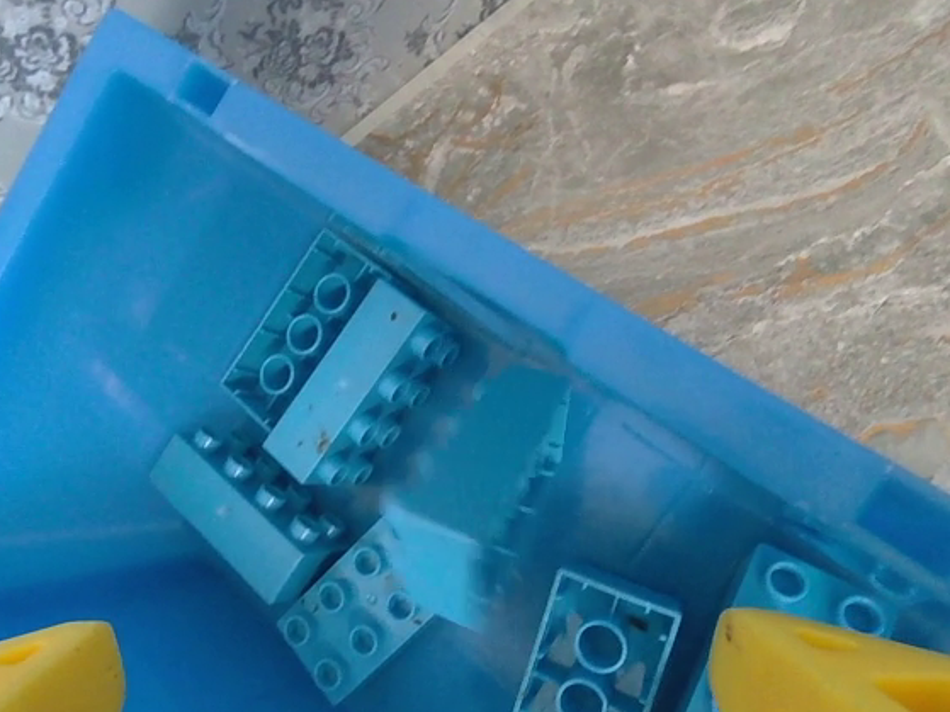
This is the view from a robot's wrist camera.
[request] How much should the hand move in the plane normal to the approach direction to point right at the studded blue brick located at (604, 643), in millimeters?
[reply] right: 50, down: 59
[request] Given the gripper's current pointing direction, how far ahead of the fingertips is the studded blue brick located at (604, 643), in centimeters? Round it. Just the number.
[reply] 6
